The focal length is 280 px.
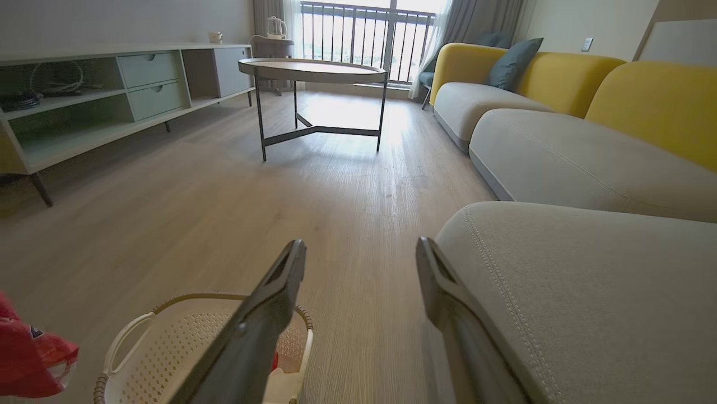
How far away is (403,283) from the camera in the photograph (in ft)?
2.621

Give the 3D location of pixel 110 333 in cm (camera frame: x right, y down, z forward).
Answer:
(-55.3, 29.4, 60.6)

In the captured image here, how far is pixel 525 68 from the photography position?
218.7 centimetres

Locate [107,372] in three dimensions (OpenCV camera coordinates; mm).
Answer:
(-365, 249, 392)

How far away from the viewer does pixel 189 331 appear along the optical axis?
51.7 centimetres

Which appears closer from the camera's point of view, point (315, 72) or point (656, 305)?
point (656, 305)

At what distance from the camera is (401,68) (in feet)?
12.369

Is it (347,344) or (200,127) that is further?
(200,127)

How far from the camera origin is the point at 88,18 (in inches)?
53.67

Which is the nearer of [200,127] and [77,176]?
[77,176]

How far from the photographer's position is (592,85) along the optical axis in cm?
152.4

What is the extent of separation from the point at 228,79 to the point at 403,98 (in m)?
2.273

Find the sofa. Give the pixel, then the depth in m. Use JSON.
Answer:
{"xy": [566, 156], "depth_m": 0.843}

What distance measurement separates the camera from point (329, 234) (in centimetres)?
98.1

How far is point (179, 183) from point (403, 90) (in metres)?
3.117

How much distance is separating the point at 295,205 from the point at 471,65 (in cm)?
239.1

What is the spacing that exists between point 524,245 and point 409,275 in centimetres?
46.4

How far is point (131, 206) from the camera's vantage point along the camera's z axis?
1.058m
